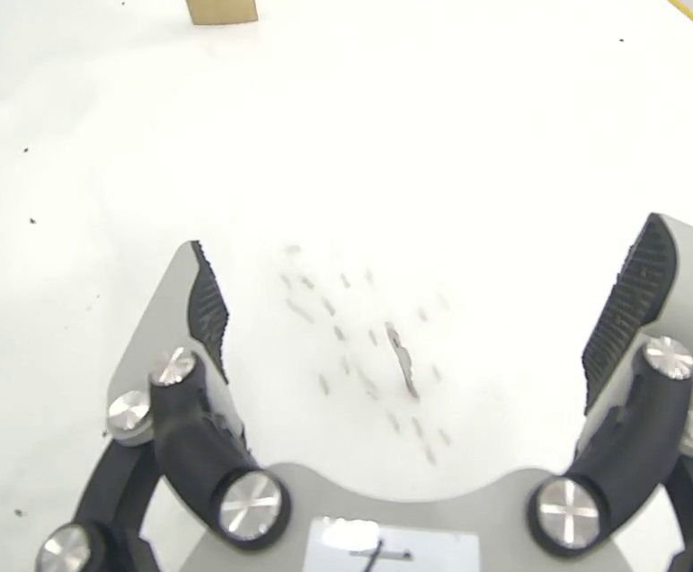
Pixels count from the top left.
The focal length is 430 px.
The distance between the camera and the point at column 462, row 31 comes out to 29.5 cm.
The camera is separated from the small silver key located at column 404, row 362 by 20.6 cm.
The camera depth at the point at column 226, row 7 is 27.8 cm.
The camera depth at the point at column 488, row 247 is 22.8 cm.
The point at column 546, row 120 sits 26.4 cm from the camera.
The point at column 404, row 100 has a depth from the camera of 26.7 cm.
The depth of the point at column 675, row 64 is 29.3 cm.
